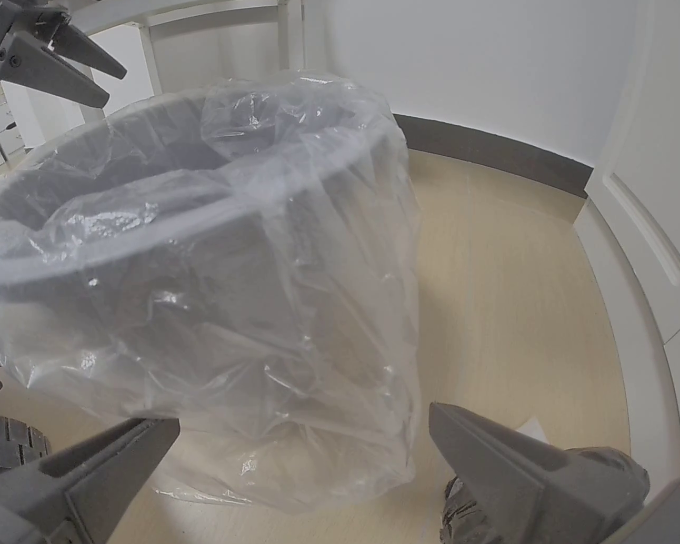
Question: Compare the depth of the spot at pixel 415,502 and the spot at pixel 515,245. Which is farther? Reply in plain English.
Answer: Of the spot at pixel 415,502 and the spot at pixel 515,245, the one farther from the camera is the spot at pixel 515,245.

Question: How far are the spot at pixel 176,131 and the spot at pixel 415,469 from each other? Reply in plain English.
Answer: The straight-line distance between the spot at pixel 176,131 and the spot at pixel 415,469 is 36.1 centimetres.

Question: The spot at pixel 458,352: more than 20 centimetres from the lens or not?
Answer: yes

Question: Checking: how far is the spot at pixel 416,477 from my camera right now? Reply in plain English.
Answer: The spot at pixel 416,477 appears at a camera distance of 20.6 centimetres.

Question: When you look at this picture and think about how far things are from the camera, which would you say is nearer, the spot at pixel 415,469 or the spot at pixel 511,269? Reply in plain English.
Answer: Of the spot at pixel 415,469 and the spot at pixel 511,269, the shallower in depth is the spot at pixel 415,469.

